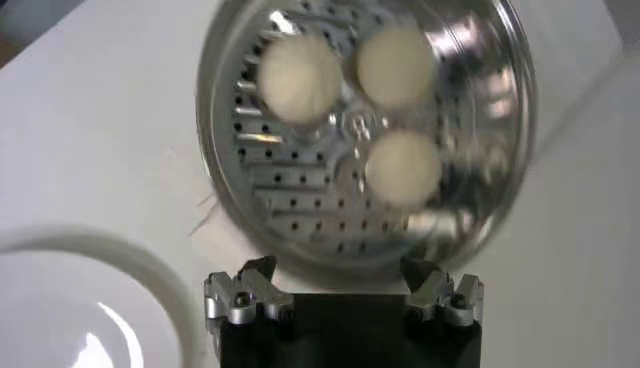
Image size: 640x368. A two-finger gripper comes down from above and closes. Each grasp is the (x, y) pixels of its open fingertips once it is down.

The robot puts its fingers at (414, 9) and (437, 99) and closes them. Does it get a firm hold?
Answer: No

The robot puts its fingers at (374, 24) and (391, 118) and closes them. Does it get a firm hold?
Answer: Yes

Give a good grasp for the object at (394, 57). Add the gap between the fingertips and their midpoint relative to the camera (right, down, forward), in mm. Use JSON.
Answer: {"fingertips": [[373, 26], [408, 114]], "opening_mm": 90, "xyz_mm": [66, -111, 319]}

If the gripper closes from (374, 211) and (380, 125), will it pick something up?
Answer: No

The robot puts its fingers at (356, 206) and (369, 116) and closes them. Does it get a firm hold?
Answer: No

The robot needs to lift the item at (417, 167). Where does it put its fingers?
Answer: [[391, 212], [406, 123]]

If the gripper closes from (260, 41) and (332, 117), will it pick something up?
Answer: Yes

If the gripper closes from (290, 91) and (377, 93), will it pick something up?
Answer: No

